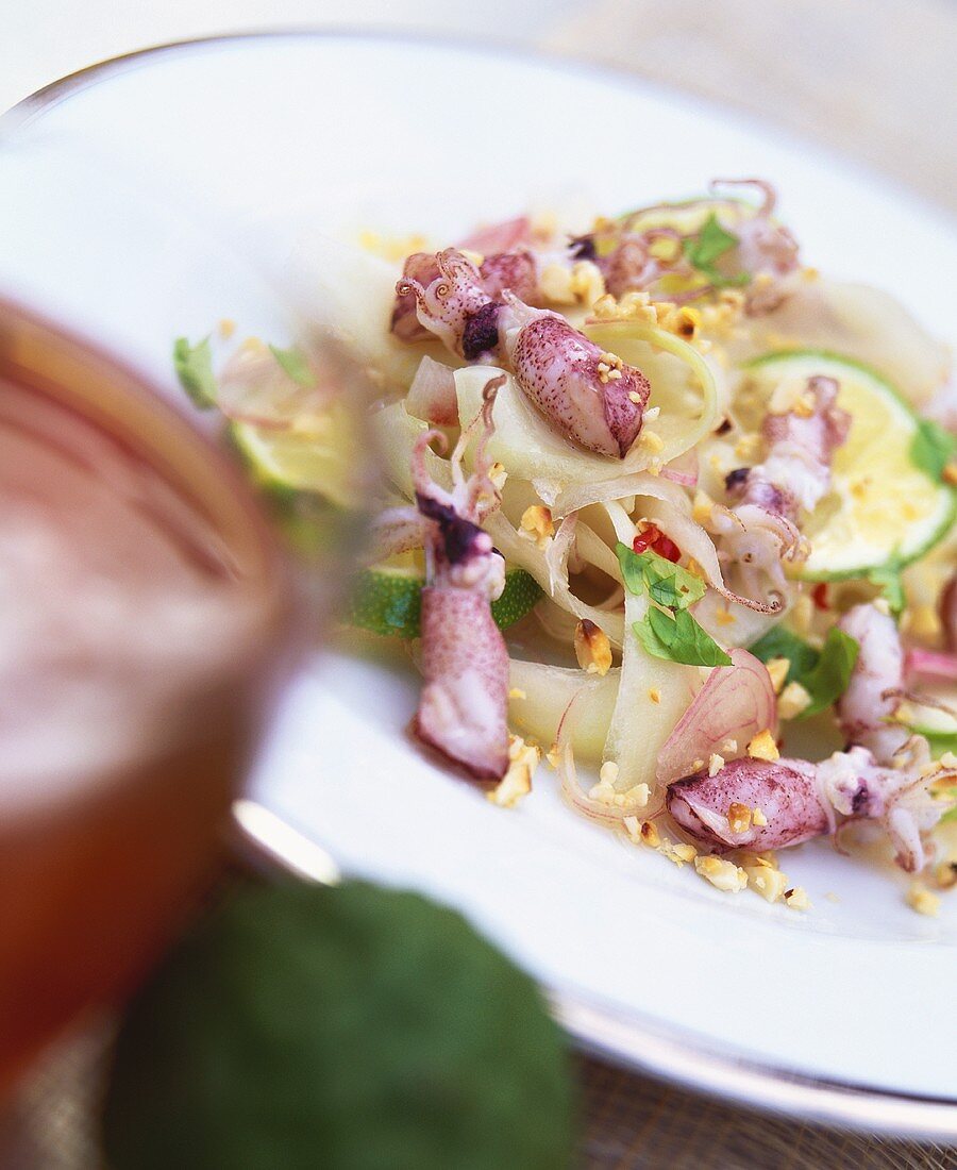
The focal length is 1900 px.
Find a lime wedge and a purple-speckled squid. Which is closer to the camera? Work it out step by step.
Lime wedge: at (865, 474), depth ~ 39.7 cm
Purple-speckled squid: at (463, 613), depth ~ 31.3 cm
Comparison: 31.3 < 39.7
Answer: purple-speckled squid
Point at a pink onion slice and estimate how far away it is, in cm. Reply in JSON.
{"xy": [721, 717], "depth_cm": 33.6}
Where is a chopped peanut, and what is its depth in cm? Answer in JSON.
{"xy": [516, 773], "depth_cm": 30.9}
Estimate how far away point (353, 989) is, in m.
0.225
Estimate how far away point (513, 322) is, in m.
0.336
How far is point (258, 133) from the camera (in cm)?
39.8
